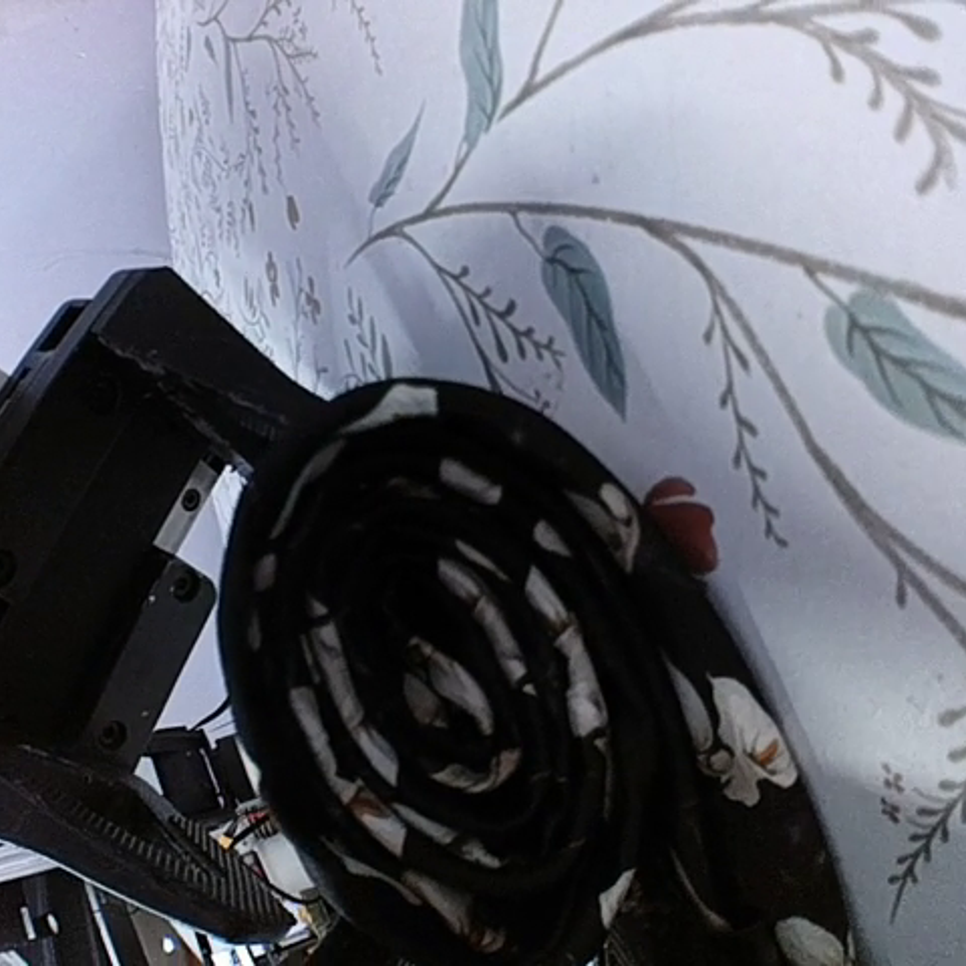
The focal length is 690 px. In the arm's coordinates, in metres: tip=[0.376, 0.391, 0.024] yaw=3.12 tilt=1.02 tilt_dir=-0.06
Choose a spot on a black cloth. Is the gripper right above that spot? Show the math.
Black cloth: at (510, 733)
Going straight down, the gripper lands at: (515, 830)
Offset right in the picture ~ 0.000 m
Offset up in the picture ~ 0.020 m
Picture right, in the arm's axes = (cos(yaw), sin(yaw)) = (cos(3.12), sin(3.12)) = (-1.000, 0.022)
Picture up, in the arm's axes = (-sin(yaw), cos(yaw)) = (-0.022, -1.000)
Move = offset right * picture right + offset up * picture up = 0.000 * (-1.000, 0.022) + 0.020 * (-0.022, -1.000) = (0.000, -0.020) m
Target = tip + move = (0.376, 0.391) + (0.000, -0.020) = (0.376, 0.371) m
Length of the move = sqrt(0.000**2 + (-0.020)**2) = 0.02000 m
Lined up (within 0.02 m)? 0.02000 >= 0.02, so no
